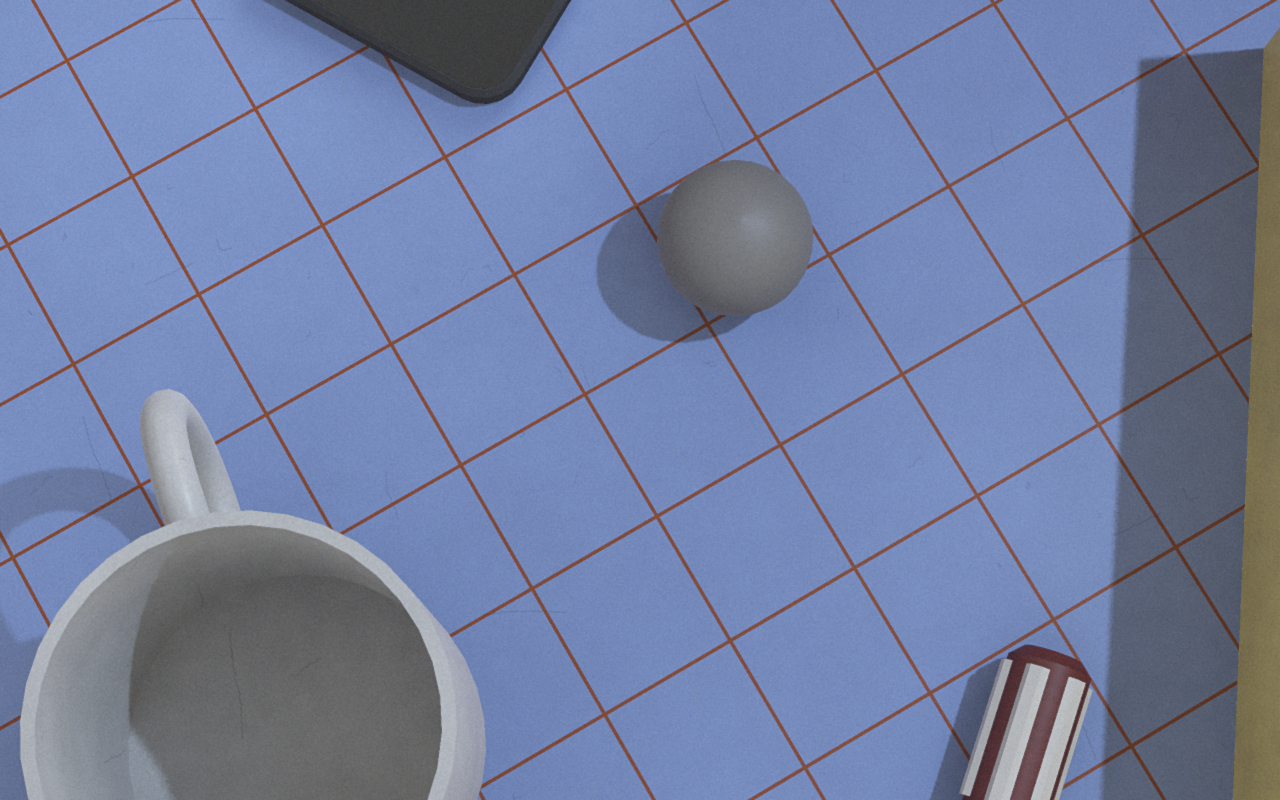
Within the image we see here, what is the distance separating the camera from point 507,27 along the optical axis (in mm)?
601

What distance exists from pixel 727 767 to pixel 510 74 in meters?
0.179

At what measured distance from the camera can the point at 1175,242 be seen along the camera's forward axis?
1.966 feet

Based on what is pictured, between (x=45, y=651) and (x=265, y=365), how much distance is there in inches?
4.96

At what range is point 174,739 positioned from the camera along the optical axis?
1.877ft

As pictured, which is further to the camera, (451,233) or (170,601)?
(451,233)

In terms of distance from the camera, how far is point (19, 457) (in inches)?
23.18

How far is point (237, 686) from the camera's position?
1.885 feet

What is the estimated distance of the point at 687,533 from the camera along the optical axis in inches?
23.05

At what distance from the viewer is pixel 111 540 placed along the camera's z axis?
585 millimetres

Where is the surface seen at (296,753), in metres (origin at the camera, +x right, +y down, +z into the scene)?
(-0.082, 0.084, 0.572)

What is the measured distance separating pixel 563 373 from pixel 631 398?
0.059 feet

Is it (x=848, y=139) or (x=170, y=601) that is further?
(x=848, y=139)

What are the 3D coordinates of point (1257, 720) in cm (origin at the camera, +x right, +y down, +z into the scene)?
(14.4, 7.5, 55.7)

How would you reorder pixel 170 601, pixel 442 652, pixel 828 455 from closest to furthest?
pixel 442 652
pixel 170 601
pixel 828 455

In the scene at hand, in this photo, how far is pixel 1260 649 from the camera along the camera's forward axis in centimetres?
56.0

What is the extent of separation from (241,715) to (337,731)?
0.023 meters
